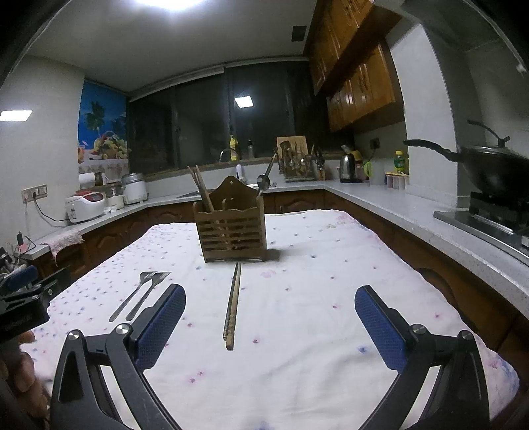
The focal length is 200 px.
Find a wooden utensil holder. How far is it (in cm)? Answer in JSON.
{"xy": [232, 232], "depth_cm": 42.8}
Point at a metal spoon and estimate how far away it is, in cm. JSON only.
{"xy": [145, 277], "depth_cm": 37.8}
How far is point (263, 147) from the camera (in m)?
2.00
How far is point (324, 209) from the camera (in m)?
1.46
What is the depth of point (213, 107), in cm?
192.6
